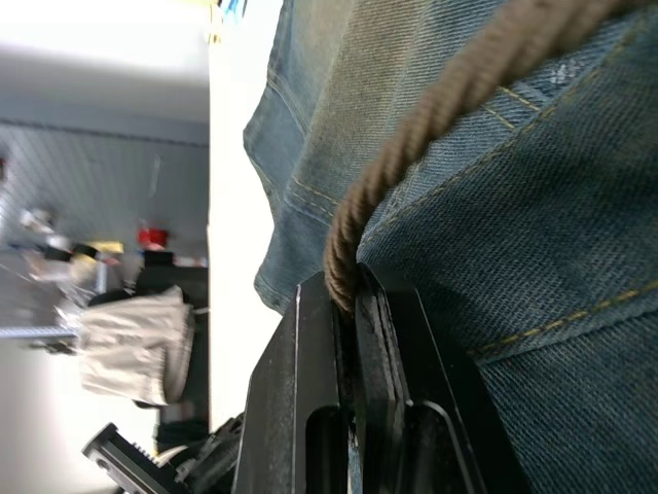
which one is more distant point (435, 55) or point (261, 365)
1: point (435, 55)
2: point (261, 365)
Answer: 1
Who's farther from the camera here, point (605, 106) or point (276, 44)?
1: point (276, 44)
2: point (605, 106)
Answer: 1
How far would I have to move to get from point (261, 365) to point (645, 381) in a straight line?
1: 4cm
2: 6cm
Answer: 2
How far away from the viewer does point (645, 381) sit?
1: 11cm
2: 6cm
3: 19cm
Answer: 2
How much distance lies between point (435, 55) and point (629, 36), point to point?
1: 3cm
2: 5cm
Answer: 2
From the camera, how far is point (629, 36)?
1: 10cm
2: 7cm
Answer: 2
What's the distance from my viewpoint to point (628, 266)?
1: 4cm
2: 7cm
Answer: 2
